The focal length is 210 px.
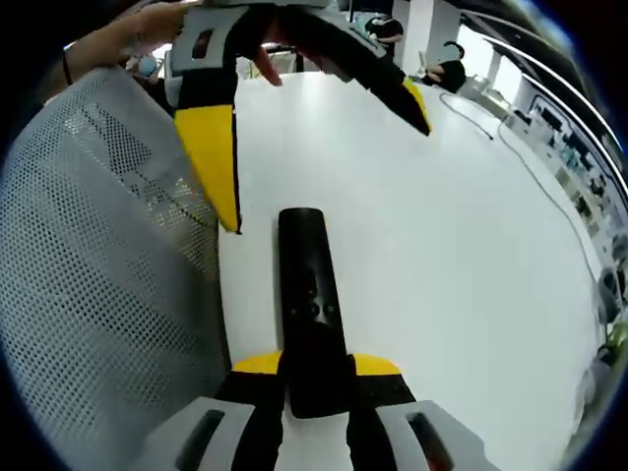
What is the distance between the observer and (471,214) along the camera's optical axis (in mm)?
195

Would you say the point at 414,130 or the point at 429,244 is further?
the point at 414,130

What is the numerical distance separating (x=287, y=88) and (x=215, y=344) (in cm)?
55.3

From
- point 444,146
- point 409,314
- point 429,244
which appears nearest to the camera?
point 409,314

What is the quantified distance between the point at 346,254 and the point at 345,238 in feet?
0.049

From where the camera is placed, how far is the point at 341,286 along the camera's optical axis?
149 mm

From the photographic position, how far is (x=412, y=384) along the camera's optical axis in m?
0.105

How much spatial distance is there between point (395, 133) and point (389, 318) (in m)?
0.285

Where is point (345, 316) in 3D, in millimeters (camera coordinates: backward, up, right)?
(-136, -56, 22)

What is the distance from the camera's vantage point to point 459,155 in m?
0.273

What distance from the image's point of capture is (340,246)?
0.552 ft

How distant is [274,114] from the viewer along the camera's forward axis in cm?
32.0

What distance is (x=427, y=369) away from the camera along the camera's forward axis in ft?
0.362

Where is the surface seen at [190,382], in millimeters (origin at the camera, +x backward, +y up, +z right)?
(-102, -103, -90)

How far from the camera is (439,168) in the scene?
9.50 inches

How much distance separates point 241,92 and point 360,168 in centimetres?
43.8

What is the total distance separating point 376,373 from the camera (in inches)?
2.90

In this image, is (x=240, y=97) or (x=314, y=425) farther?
(x=240, y=97)

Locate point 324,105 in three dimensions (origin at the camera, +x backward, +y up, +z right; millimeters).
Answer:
(-347, 254, 20)

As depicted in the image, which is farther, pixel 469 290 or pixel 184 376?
pixel 469 290

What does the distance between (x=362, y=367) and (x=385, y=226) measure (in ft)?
0.423

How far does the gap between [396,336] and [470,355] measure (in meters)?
0.074

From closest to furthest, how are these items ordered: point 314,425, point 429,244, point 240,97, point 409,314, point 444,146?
point 314,425 → point 409,314 → point 429,244 → point 444,146 → point 240,97
